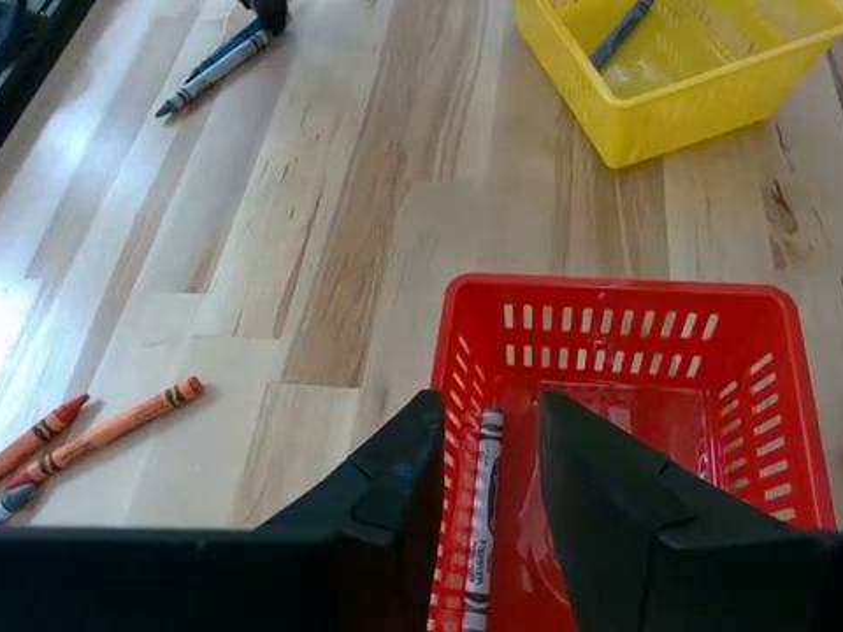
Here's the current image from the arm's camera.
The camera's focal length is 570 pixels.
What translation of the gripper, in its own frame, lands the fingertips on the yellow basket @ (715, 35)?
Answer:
13.8 cm to the right, 9.7 cm up, 24.9 cm forward
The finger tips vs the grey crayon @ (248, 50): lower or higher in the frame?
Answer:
Lower
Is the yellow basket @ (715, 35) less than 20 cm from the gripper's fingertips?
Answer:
No
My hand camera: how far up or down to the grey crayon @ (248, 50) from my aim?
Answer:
9.6 cm up
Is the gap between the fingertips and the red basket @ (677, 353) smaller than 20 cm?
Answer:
Yes
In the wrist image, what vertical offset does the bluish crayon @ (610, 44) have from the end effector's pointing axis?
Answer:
9.3 cm up
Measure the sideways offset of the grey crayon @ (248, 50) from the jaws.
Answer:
14.0 cm to the left
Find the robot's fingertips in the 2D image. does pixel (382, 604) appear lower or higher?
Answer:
Lower
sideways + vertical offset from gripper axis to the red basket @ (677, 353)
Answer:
7.6 cm to the right, 2.8 cm down
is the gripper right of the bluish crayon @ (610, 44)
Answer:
No
